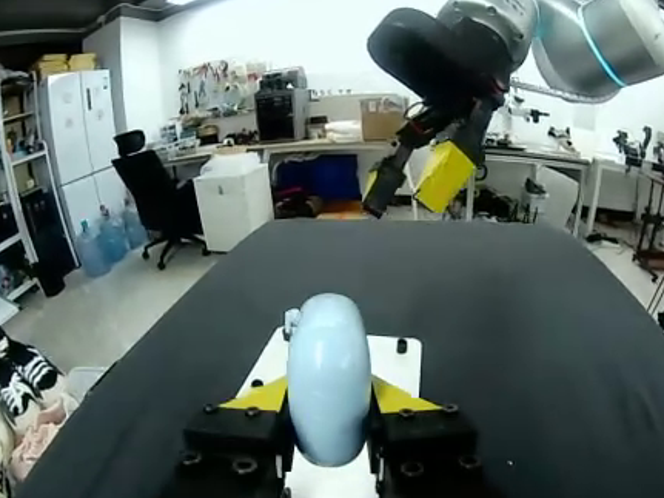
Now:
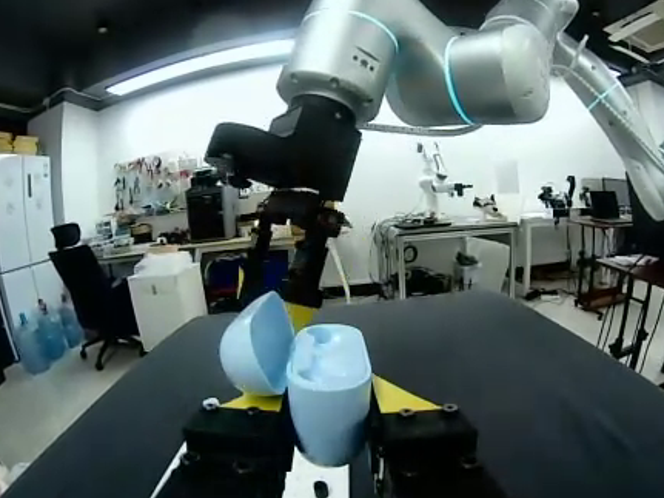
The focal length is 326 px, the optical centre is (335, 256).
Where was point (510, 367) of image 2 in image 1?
[567, 317]
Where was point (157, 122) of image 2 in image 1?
[223, 28]
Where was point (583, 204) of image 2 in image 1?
[655, 159]
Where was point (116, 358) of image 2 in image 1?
[178, 257]
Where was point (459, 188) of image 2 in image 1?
[535, 115]
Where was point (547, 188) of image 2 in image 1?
[623, 133]
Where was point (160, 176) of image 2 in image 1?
[228, 79]
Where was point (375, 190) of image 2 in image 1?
hidden
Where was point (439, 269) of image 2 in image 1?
[507, 192]
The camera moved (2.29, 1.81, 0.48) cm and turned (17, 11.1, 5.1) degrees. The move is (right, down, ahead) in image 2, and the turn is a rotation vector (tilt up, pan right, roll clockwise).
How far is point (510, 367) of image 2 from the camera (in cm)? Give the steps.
Same point in image 1: (567, 317)
Lens distortion: too large to triangulate
Depth by eye ≈ 35.4 cm
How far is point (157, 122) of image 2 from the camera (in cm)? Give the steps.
Same point in image 1: (223, 28)
Lens distortion: too large to triangulate
Depth by eye ≈ 298.6 cm
